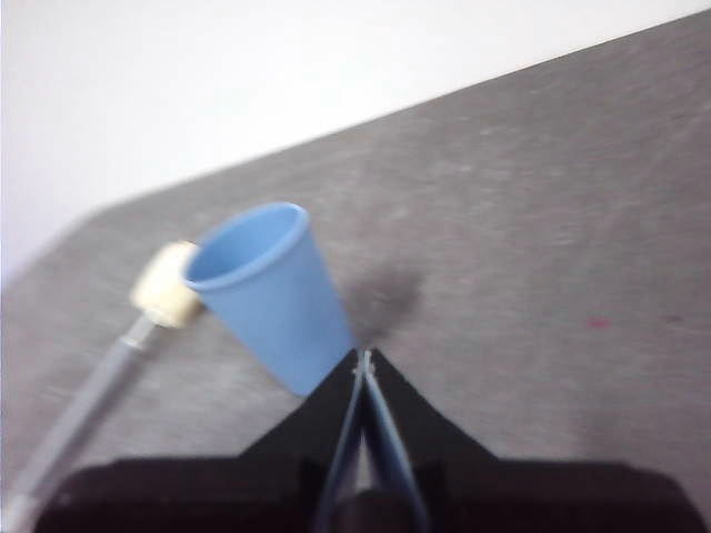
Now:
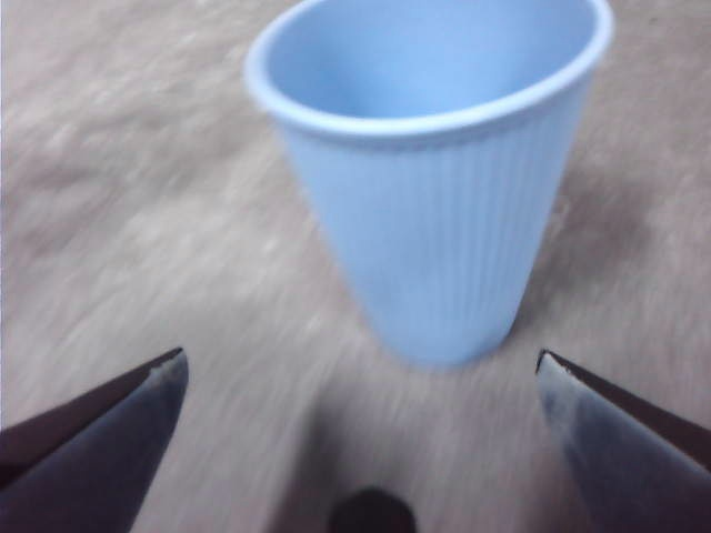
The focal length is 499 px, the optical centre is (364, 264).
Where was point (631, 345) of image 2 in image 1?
[409, 351]
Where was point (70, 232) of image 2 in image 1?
[105, 402]
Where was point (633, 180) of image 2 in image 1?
[414, 272]
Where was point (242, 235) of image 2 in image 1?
[209, 369]
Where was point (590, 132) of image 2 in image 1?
[395, 253]
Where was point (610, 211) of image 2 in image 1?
[402, 291]
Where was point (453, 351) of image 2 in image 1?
[317, 380]
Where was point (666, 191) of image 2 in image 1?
[429, 272]
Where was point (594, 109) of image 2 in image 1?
[398, 239]
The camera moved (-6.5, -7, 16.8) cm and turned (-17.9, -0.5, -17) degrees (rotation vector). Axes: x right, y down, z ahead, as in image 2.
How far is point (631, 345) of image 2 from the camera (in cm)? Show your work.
In image 1: (409, 351)
Lens distortion: small
Without the rotation = (409, 351) rotated by (17.9, 0.5, 17) degrees = (409, 206)
Disparity in x = 409 - 631 = -222 px
Pixels from centre = 409 - 364 = 45 px
Depth = (focal length * move right - pixels from centre * move ahead) / disparity = (499 * (-6.5) - 45 * 16.8) / (-222) = (-3243.5 - 756) / (-222) = -3999.5 / (-222) = 18.0 cm
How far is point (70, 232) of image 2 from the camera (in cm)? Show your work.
In image 1: (105, 402)
Lens distortion: small
Without the rotation = (105, 402) rotated by (17.9, 0.5, 17) degrees = (108, 166)
Disparity in y = 166 - 232 = -66 px
Pixels from centre = 166 - 264 = -98 px
Depth = (focal length * move down - pixels from centre * move ahead) / disparity = (499 * (-7) - (-98) * 16.8) / (-66) = (-3493 - (-1646.4)) / (-66) = -1846.6 / (-66) = 28.0 cm
